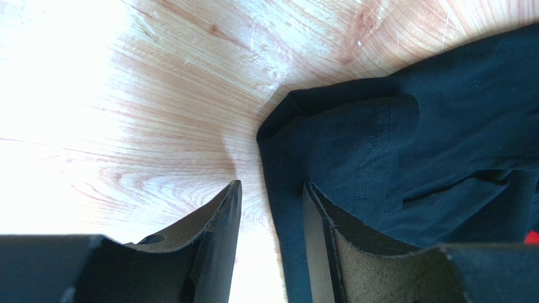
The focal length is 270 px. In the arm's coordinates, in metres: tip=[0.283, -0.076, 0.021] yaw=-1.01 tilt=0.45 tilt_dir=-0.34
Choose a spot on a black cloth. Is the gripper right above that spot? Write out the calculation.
Black cloth: at (453, 148)
Spot straight below the gripper: (268, 182)
Gap right in the picture ≈ 0.151 m
Gap up in the picture ≈ -0.012 m (measured parallel to the ground, though from here the point appears above the landing spot)
Picture right, in the arm's axes = (cos(yaw), sin(yaw)) = (cos(-1.01), sin(-1.01)) = (0.532, -0.847)
Picture up, in the arm's axes = (-sin(yaw), cos(yaw)) = (0.847, 0.532)
Move = gap right × picture right + gap up × picture up = 0.151 × (0.532, -0.847) + (-0.012) × (0.847, 0.532) = (0.070, -0.134) m
Goal = tip + move = (0.283, -0.076) + (0.070, -0.134) = (0.353, -0.210) m
Distance to move = √(0.070² + (-0.134)²) = 0.151 m
Lined up (within 0.02 m)? 0.151 ≥ 0.02, so no
